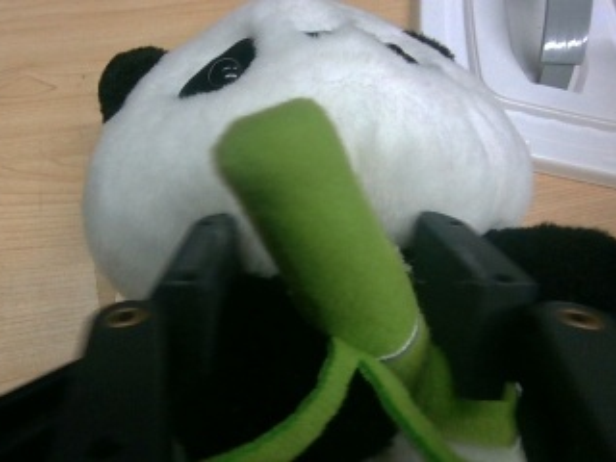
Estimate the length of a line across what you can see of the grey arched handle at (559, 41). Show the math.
Actual size ≈ 2.4 cm
Opposite edges: (544, 40), (586, 45)
Size in the image = √((586 − 544)² + (45 − 40)²) = 42 px
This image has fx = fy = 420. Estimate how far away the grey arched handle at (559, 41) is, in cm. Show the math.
Depth = focal length × actual size ÷ size in the image = 420 × 2.4 ÷ 42 = 24.0 cm
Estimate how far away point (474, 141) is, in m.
0.104
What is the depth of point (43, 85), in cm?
22.8
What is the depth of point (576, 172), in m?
0.231
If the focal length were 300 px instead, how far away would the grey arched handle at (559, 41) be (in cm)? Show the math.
Depth = focal length × actual size ÷ size in the image = 300 × 2.4 ÷ 42 = 17.1 cm
